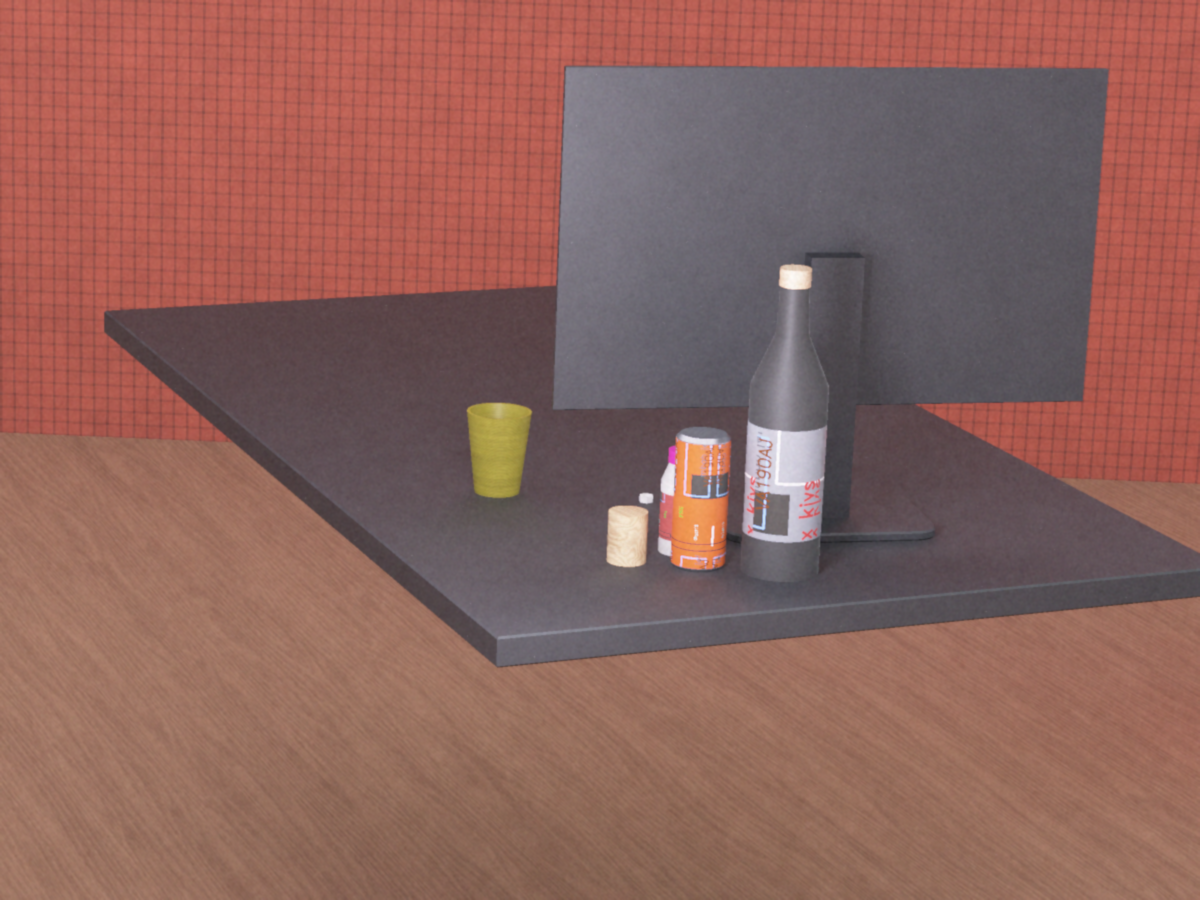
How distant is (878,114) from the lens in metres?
3.484

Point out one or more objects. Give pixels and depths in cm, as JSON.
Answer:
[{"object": "can", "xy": [700, 499], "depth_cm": 337.3}, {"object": "cup", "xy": [498, 447], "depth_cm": 359.9}]

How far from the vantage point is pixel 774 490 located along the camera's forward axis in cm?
335.6

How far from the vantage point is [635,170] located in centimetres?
344.7

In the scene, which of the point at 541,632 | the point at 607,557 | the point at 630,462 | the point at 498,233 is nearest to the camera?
the point at 541,632

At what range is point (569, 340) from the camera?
3.480 meters

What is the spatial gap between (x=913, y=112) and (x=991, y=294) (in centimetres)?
21.0

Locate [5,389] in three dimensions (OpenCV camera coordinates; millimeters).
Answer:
(-1090, -111, 6428)

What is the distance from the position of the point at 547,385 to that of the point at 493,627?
90.0 centimetres

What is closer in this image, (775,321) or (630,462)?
(775,321)

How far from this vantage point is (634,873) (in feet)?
14.838

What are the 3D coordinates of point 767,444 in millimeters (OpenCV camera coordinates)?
(160, -5, 3348)

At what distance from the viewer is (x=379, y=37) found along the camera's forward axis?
6.244 meters

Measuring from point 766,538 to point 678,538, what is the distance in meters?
0.087

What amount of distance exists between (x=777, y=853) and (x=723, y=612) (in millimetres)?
1387

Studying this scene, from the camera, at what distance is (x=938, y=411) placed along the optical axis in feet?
21.025

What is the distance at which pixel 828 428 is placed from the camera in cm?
353.4
